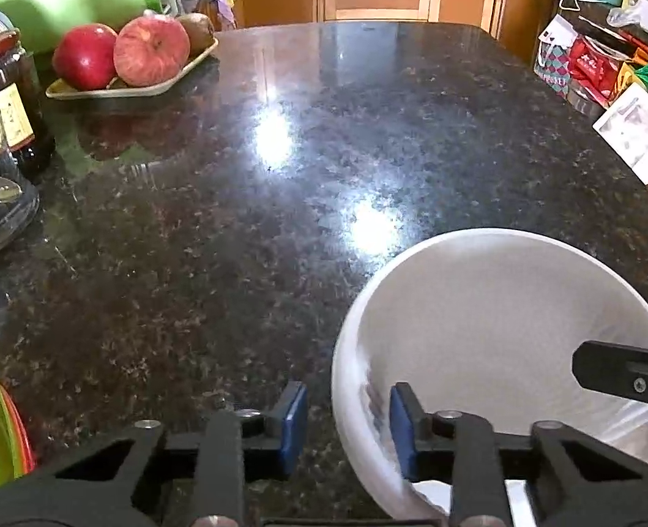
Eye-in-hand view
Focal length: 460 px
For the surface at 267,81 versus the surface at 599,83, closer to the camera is the surface at 267,81.
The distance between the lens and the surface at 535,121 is 37.8 centimeters.
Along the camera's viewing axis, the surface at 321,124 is 36.4 centimeters out.
